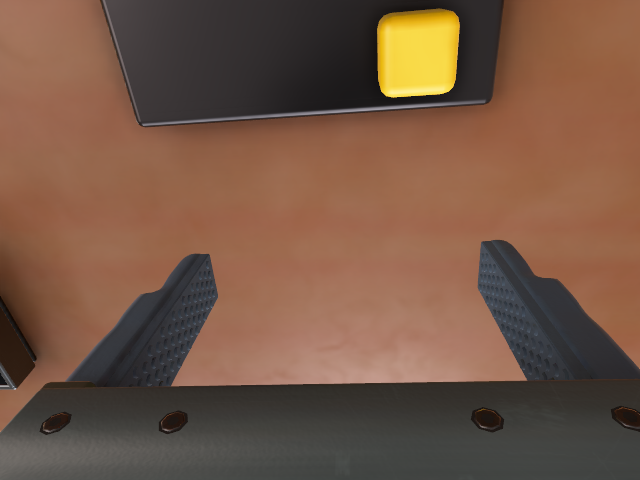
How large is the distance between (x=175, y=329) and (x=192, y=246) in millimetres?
124

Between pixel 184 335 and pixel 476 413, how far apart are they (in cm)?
9.8

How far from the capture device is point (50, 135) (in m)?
0.22

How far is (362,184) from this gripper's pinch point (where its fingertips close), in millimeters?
72

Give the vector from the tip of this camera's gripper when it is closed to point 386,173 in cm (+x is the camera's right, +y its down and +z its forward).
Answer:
(2.5, -4.6, 5.4)

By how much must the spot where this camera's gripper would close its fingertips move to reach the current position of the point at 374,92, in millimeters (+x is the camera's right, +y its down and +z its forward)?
(14, -74, 17)

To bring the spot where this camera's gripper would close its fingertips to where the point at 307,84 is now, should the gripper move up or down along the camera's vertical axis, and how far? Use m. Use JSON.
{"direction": "up", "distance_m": 0.078}

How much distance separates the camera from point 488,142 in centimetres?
20.5

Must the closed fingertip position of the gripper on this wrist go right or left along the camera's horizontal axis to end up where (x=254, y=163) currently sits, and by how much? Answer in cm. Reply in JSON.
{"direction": "left", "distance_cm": 4.3}

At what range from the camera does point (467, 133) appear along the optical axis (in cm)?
20.4

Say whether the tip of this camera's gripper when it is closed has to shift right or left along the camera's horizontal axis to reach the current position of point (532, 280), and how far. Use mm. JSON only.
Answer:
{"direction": "right", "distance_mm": 54}

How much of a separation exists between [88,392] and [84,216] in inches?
7.62

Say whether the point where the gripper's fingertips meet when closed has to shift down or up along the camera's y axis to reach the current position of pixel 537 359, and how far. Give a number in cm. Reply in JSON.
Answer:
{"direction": "down", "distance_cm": 1.9}

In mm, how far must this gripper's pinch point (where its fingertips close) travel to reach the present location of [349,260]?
83

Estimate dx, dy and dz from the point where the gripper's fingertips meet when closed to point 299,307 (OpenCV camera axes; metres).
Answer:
(-0.022, 0.031, 0.104)

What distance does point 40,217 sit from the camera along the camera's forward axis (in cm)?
24.6

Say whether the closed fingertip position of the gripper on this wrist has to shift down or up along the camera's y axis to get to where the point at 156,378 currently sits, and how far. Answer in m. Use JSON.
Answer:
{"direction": "down", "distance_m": 0.027}

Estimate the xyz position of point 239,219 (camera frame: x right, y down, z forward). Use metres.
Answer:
(-0.045, -0.011, 0.237)

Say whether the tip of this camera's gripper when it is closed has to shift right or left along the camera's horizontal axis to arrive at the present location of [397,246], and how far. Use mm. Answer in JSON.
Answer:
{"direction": "right", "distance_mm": 35}

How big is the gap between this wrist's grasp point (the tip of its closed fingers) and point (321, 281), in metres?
0.09
